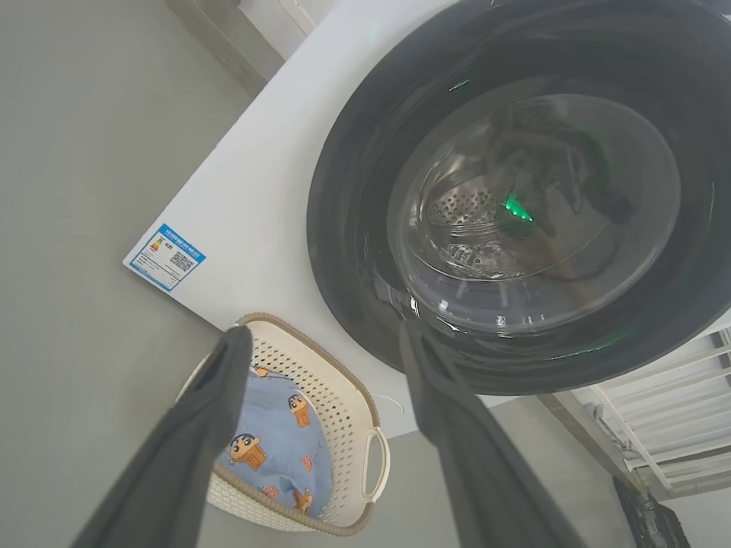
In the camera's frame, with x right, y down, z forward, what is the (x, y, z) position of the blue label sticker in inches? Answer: (-8.4, -0.4, 19.2)
